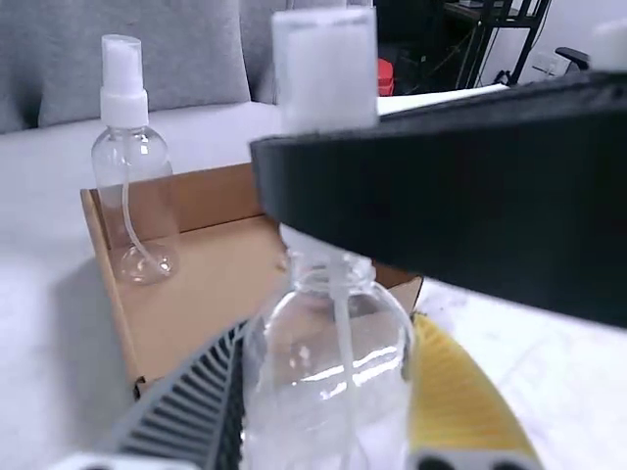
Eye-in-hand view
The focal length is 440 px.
Tell me the distance from the camera to the point at (72,178). I need it in millimetres. Digits only.
Answer:
369
Compute the depth of the point at (47,204) in camera coordinates. I need it in millimetres. Digits only.
Answer:
340
What's the distance from my viewpoint to the point at (307,174) in millimetres? Digits only.
Answer:
70
What is the range offset of the point at (48,82) behind the point at (452,423) in millimetres? Digits only.
Answer:
304
Estimate the camera's range to the point at (161,100). I need it in millimetres. Digits only.
Answer:
437
